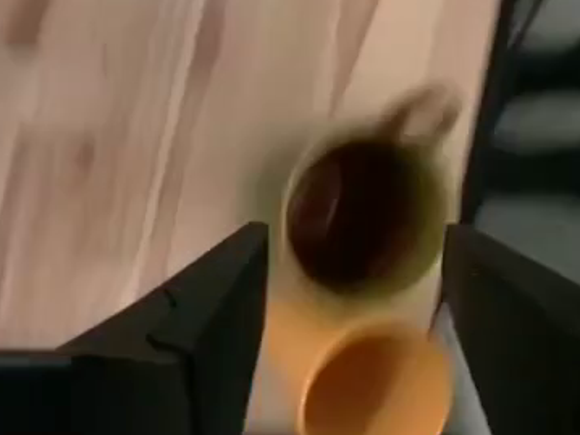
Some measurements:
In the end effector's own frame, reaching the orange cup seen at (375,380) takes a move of 2.3cm right, 16.6cm down and 14.1cm forward.
